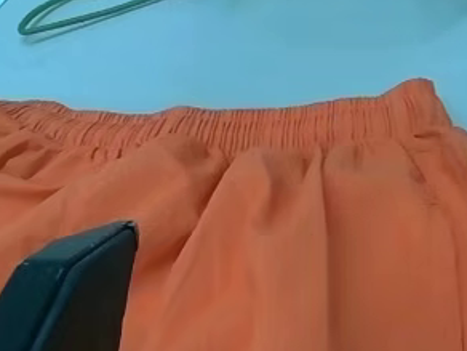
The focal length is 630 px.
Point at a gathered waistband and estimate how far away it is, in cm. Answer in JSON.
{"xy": [408, 109], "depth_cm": 29.3}
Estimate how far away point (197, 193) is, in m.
0.281
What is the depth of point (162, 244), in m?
0.269
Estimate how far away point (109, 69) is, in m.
0.402
